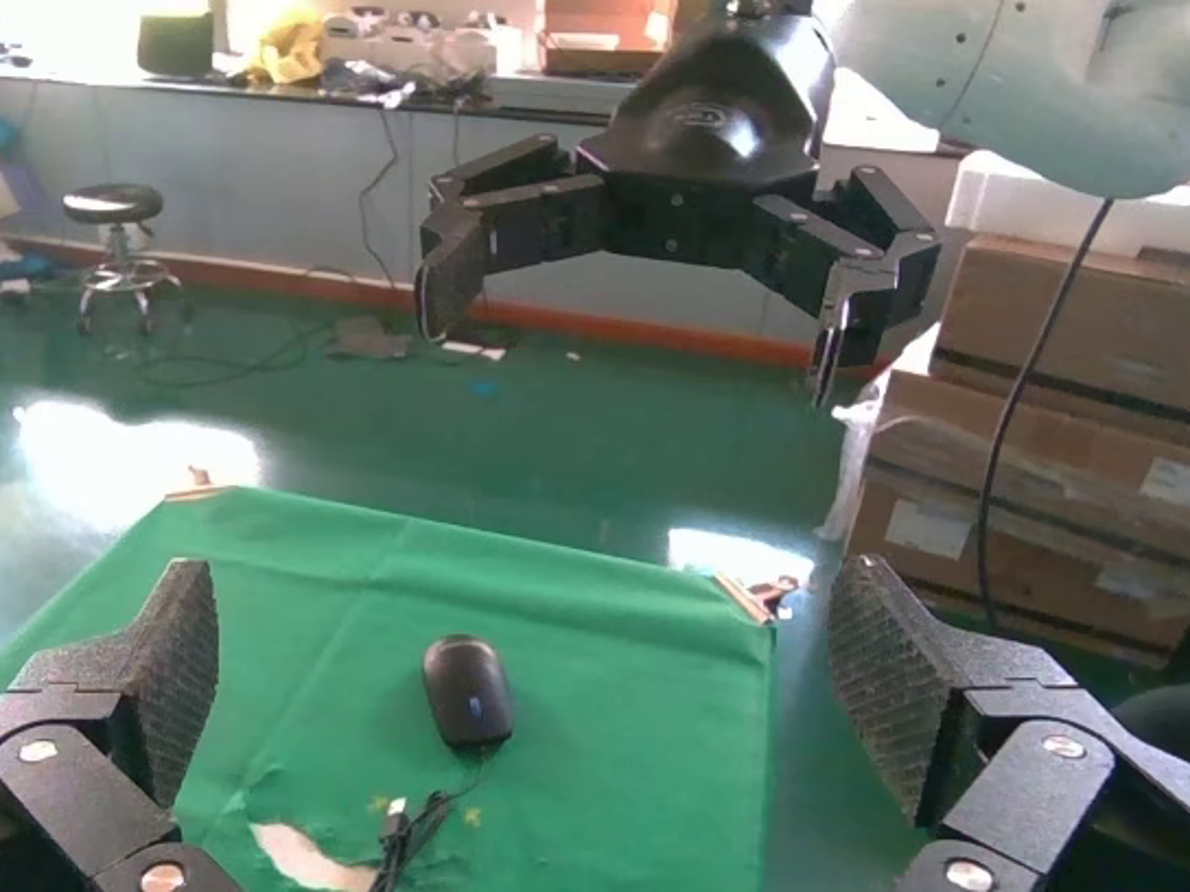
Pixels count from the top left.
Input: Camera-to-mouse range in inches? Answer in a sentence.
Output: It's roughly 26.5 inches from the lens.
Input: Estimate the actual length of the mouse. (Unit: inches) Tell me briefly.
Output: Around 3.4 inches long.
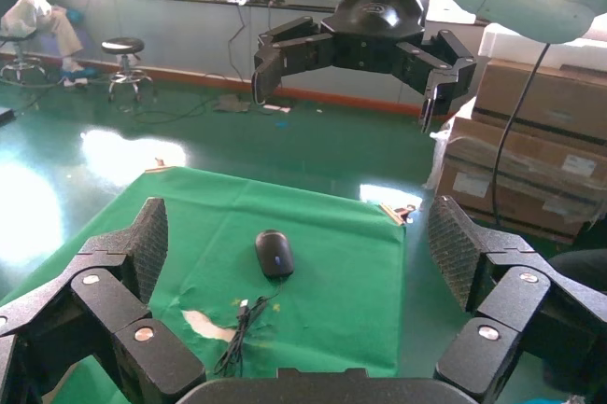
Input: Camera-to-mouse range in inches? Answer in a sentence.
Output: It's roughly 26.4 inches from the lens.
